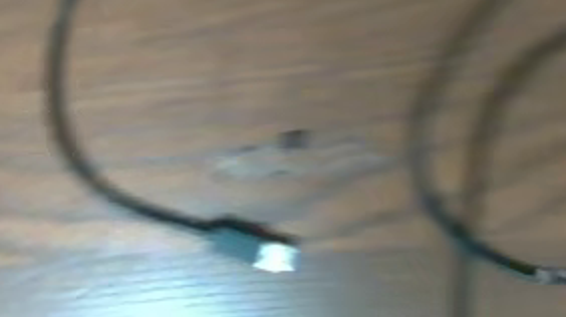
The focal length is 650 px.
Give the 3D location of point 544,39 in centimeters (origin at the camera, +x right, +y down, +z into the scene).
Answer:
(12.1, -5.6, 31.1)

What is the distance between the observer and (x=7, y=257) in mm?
334

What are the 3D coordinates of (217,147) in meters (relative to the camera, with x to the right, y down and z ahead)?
(-0.033, -0.006, 0.323)

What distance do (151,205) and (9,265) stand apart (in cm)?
8.4

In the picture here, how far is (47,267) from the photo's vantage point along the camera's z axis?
1.093 feet

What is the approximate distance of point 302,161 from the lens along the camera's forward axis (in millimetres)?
321

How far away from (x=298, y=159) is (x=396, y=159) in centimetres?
4.7

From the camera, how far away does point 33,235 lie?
332 millimetres

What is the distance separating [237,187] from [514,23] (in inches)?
6.01

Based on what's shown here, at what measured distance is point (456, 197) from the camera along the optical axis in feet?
1.048

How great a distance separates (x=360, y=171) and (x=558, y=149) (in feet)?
0.303

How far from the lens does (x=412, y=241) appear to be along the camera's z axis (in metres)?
0.322

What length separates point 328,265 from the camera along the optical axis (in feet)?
1.068

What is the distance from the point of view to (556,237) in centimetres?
31.9

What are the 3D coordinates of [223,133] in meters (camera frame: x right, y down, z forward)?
(-0.030, -0.013, 0.322)

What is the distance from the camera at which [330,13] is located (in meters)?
0.314

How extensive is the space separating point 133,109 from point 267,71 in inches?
2.77

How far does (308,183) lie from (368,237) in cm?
3.9
